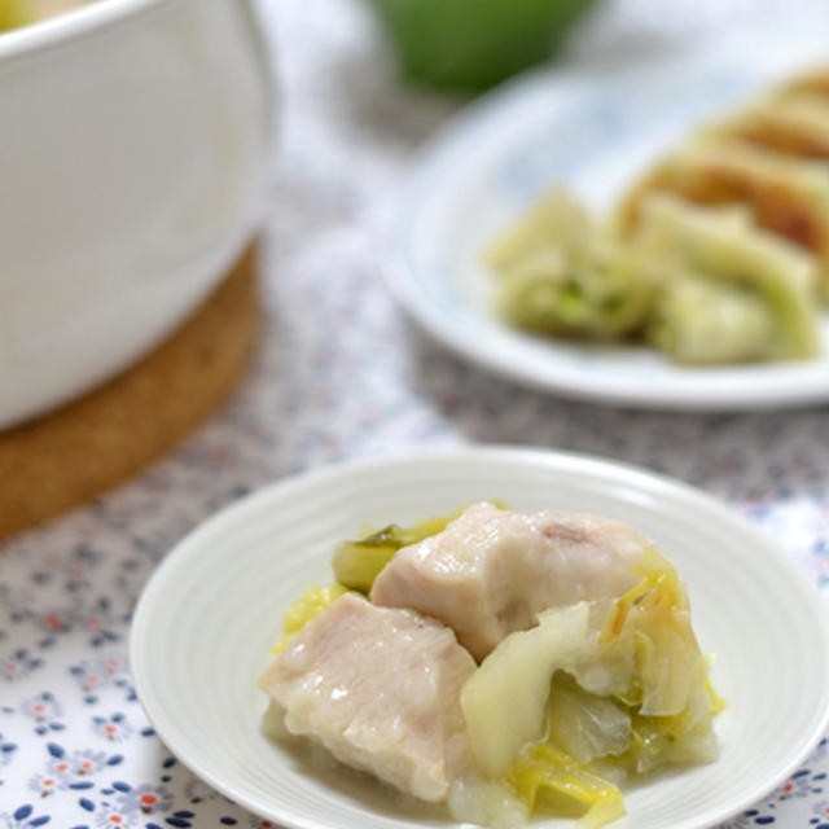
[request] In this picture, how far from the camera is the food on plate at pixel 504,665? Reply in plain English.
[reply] From the viewpoint of this photo, the food on plate at pixel 504,665 is 44.0 cm away.
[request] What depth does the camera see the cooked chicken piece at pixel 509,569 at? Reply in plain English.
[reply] The z-distance from the camera to the cooked chicken piece at pixel 509,569 is 45.2 cm.
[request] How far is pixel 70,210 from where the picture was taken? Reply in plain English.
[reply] Measured from the camera, pixel 70,210 is 52.7 cm away.
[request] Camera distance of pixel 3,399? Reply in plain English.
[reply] From the lens, pixel 3,399 is about 55.1 cm away.
